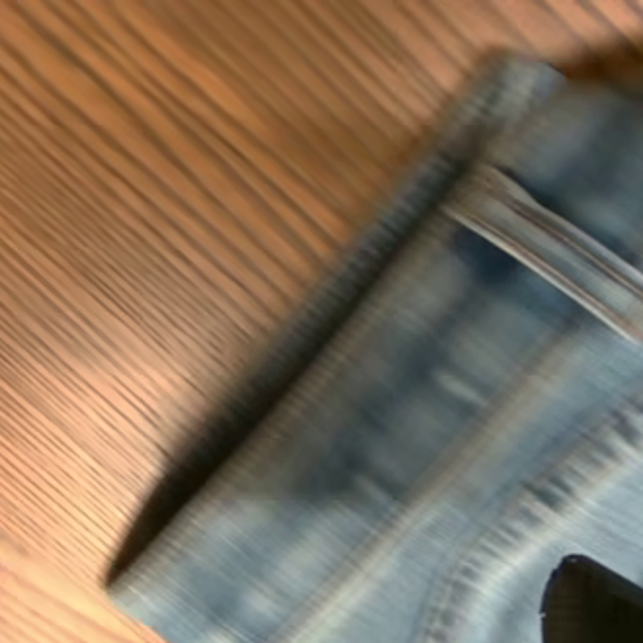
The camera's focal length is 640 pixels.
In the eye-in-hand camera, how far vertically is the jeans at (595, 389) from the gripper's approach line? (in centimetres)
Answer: up 0.6 centimeters
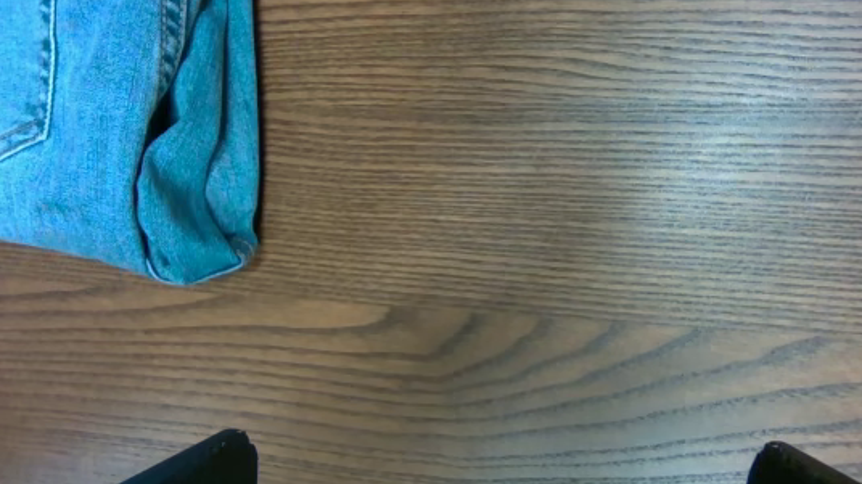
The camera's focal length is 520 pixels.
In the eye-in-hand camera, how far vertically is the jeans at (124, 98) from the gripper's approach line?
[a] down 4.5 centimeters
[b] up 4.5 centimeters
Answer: [b]
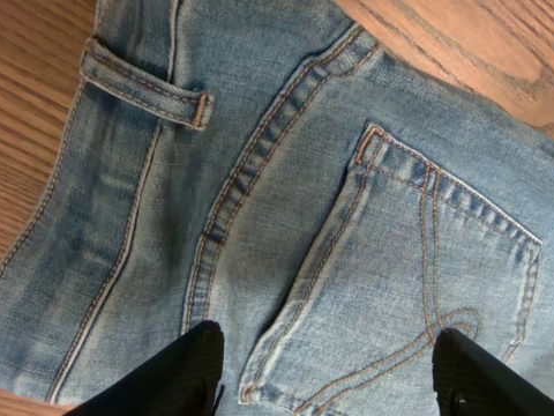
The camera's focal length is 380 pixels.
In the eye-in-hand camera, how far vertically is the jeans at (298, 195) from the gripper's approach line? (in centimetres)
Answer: up 1.7 centimeters
